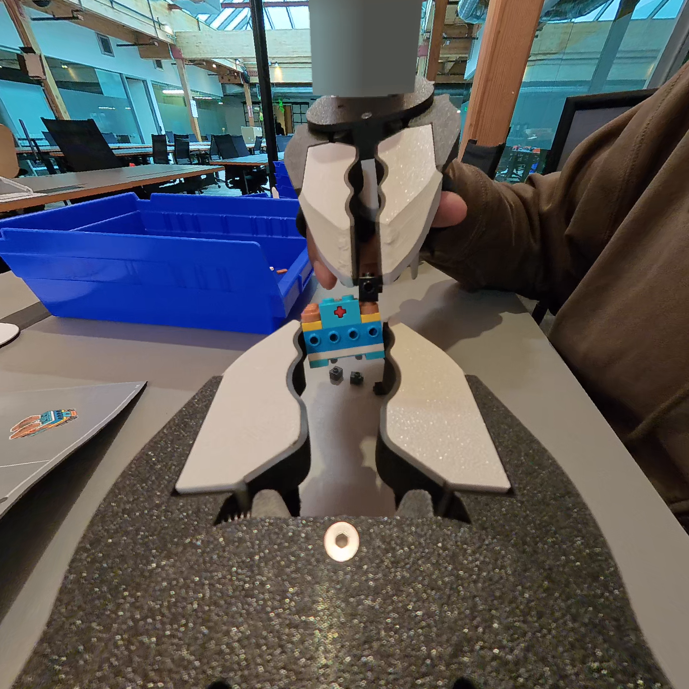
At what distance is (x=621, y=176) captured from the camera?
248 millimetres

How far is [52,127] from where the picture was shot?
6.868ft

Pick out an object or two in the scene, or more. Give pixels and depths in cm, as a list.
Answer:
- blue bin (149, 268): 27.6 cm
- small black brick (369, 289): 11.6 cm
- grey worktop (130, 354): 28.3 cm

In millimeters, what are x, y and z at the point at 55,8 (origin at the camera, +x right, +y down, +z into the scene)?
(-4607, -5350, 4602)

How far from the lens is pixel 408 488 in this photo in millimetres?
71

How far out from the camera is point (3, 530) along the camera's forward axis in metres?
0.157

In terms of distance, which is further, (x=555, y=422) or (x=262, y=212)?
(x=262, y=212)

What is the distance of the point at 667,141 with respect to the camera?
0.744ft

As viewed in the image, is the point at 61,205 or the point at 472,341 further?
the point at 61,205

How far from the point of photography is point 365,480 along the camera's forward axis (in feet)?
0.603

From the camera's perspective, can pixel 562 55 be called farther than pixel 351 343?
Yes

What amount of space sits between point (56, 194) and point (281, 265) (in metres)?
1.754

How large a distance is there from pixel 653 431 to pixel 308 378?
250 millimetres

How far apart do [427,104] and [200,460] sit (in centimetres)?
19.1

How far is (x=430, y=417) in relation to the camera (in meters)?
0.078

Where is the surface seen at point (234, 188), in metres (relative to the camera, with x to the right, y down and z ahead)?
(-1.528, -2.178, 4.028)

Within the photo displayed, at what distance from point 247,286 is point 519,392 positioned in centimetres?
26.3

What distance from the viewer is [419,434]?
2.91 inches
